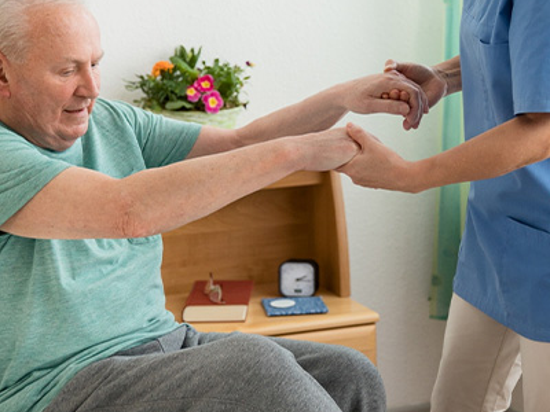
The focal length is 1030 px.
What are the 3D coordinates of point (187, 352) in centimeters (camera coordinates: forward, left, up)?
(165, 14, -23)

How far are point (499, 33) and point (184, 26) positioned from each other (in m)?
1.28

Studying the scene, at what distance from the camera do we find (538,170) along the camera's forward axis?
1.76 m

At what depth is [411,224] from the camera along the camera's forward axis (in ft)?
10.4

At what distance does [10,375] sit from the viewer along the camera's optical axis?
5.48 ft

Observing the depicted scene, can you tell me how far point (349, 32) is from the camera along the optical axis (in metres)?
3.01

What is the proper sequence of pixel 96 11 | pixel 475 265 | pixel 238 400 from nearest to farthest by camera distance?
pixel 238 400 < pixel 475 265 < pixel 96 11

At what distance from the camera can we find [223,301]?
271 centimetres

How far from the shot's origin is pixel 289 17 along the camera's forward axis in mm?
2943

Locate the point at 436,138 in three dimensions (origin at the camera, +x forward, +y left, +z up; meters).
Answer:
(3.13, -0.49, 0.21)

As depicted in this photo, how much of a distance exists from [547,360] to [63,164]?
2.95ft

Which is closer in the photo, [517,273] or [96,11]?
[517,273]

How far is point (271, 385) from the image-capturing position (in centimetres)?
157

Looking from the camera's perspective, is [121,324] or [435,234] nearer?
[121,324]

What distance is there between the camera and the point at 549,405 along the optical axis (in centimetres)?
182

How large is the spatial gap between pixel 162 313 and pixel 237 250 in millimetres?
1022

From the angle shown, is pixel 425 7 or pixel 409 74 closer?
pixel 409 74

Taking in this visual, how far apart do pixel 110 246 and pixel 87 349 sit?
0.18 meters

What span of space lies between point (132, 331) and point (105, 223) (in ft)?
1.00

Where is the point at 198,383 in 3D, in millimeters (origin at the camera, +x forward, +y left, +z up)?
(1590, 117, -272)

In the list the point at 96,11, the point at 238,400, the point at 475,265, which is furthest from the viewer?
the point at 96,11

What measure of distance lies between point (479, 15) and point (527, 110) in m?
0.29

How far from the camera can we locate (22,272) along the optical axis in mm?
1669
